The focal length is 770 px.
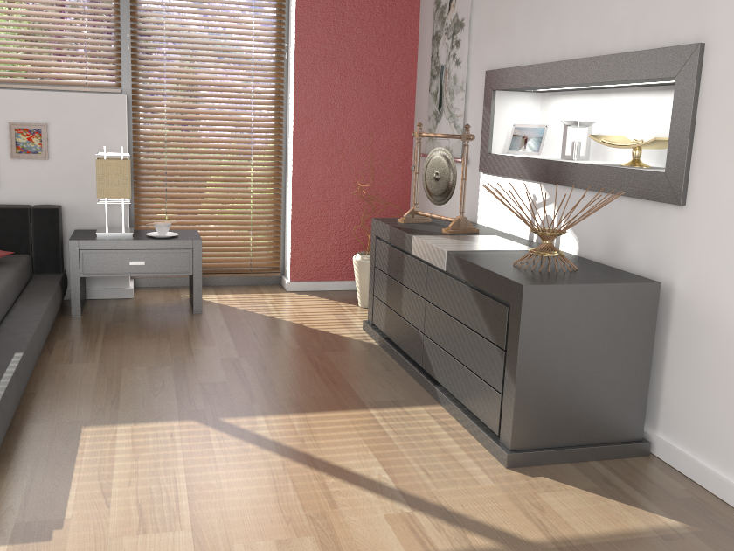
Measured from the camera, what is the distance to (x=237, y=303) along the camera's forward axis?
4.65 m

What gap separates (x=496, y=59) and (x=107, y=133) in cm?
223

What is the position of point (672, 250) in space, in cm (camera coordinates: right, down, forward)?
(102, -8, 262)

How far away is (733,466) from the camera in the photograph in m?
2.37

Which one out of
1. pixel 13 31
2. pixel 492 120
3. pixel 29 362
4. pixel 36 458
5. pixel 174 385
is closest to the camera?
pixel 36 458

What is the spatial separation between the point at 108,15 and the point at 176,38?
42 centimetres

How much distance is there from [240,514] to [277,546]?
0.65ft

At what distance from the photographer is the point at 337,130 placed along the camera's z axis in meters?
4.92

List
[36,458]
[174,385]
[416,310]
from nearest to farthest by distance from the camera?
[36,458], [174,385], [416,310]

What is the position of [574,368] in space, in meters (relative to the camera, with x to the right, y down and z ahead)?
(0.68, 0.31, 2.56)

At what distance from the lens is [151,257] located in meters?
4.23

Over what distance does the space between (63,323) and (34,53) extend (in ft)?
5.57

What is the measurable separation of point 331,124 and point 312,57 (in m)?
0.43

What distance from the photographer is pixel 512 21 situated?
3.71 m

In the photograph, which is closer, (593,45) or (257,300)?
(593,45)

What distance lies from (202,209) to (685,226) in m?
3.25

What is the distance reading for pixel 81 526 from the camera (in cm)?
206

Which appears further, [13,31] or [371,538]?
[13,31]

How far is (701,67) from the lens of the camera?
2.47 metres

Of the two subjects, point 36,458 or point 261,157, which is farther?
point 261,157

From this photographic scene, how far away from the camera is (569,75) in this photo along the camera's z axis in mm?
3191

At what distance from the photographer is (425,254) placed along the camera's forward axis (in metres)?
3.27

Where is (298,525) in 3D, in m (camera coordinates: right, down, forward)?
(-0.19, 0.68, 2.12)
